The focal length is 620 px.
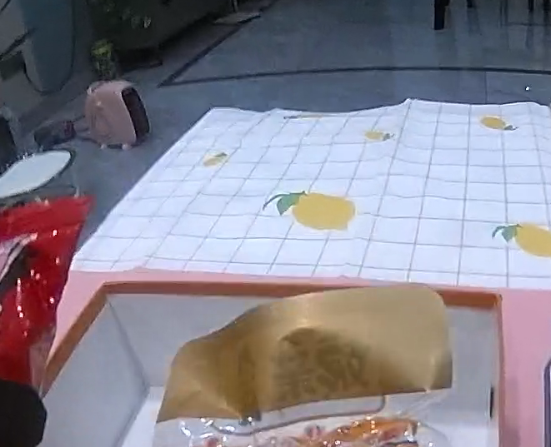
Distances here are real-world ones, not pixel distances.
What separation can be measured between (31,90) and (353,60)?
56.41 inches

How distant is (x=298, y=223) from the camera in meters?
0.712

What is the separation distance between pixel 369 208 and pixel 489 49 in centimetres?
228.3

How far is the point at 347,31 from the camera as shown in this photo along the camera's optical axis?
3207 mm

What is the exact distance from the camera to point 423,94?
7.327ft

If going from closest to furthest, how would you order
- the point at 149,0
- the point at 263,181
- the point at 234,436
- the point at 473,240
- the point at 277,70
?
the point at 234,436 → the point at 473,240 → the point at 263,181 → the point at 277,70 → the point at 149,0

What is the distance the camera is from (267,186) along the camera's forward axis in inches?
31.71

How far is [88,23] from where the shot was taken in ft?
9.815

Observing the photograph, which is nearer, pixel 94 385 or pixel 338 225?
pixel 94 385

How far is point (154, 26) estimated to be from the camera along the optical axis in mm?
3054

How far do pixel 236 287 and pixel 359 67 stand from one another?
91.47 inches

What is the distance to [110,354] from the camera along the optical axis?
1.526ft

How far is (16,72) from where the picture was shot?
2563 millimetres

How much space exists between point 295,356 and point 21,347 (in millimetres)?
70

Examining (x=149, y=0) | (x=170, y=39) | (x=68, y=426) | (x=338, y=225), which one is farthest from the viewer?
(x=170, y=39)

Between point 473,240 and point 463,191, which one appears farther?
point 463,191

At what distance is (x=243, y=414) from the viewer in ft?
0.465

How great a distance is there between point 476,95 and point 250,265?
177.5cm

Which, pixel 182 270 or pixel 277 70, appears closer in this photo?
pixel 182 270

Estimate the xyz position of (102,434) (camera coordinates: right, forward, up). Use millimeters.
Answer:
(-135, 448, -157)

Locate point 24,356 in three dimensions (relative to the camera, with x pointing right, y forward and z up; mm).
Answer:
(-65, 149, -32)

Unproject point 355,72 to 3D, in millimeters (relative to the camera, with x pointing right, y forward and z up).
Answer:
(322, 2563, 644)
